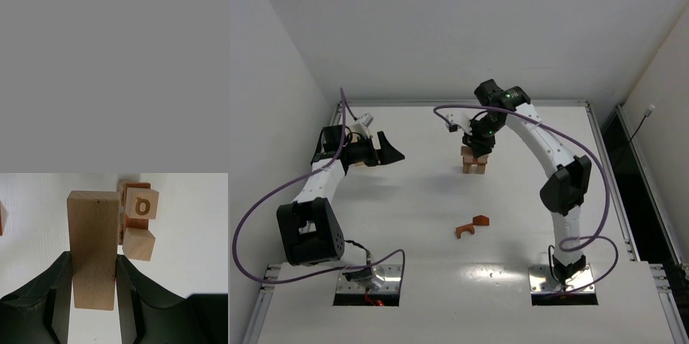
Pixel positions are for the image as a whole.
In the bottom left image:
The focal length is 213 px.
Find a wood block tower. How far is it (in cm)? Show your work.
Pixel: (136, 216)
Edge pixels: (133, 258), (139, 183)
Span in pixels = √((139 - 133)² + (258 - 183)²) = 75 px
Real span ≈ 8.8 cm
Depth = focal length × real span / span in pixels = 213 × 8.8 / 75 = 25.0 cm
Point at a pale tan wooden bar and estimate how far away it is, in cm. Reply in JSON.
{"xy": [93, 237], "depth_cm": 12.7}
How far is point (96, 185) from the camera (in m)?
0.319
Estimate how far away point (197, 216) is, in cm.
33.6
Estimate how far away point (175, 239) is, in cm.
34.7
